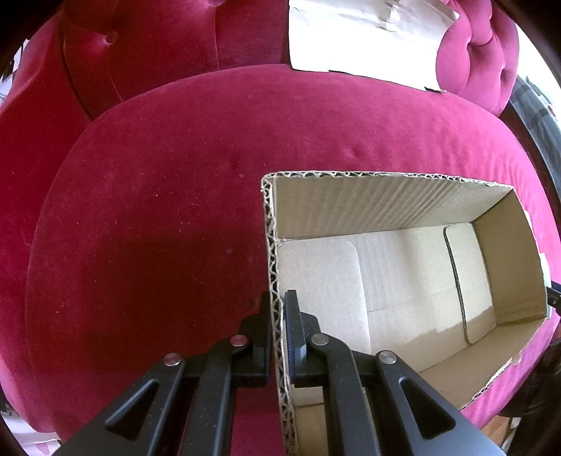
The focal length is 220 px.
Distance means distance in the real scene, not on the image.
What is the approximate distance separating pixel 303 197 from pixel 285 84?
20.8cm

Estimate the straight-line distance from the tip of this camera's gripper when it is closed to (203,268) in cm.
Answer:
5.2

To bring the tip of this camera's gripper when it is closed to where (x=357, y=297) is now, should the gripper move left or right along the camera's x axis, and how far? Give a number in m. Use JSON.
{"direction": "right", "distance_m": 0.051}

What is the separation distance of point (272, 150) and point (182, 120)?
4.53 inches

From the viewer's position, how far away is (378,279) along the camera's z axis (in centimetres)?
13.4

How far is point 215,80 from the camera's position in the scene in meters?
0.226

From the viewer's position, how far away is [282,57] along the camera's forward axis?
0.250m

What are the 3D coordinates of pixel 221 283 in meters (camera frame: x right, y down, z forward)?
(-0.036, 0.027, 0.132)

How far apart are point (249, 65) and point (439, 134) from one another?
0.975ft

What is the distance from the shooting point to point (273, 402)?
105mm

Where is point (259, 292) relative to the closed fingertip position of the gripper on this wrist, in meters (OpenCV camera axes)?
(-0.011, -0.003, 0.000)

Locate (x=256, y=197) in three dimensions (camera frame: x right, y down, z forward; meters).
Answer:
(-0.016, -0.032, 0.156)

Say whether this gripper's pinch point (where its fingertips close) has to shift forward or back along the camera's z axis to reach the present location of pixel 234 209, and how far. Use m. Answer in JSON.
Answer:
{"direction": "forward", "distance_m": 0.021}

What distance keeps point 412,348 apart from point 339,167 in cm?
15.1

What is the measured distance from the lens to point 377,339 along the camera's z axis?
120 mm

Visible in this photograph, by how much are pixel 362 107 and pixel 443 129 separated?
0.130 metres

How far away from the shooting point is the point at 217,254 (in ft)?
0.458

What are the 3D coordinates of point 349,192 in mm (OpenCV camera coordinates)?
(34, -23, 98)

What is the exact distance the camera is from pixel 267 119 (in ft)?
0.618

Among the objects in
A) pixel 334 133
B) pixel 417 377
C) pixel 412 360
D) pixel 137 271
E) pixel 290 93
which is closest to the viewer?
pixel 417 377

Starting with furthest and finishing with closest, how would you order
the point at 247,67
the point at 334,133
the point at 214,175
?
the point at 247,67 → the point at 334,133 → the point at 214,175

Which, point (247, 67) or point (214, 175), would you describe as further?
point (247, 67)

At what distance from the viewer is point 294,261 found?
13.8cm

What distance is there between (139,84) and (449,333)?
1.679ft

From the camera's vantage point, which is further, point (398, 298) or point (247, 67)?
point (247, 67)

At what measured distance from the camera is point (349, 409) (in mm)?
45

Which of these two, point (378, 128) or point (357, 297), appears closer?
point (357, 297)
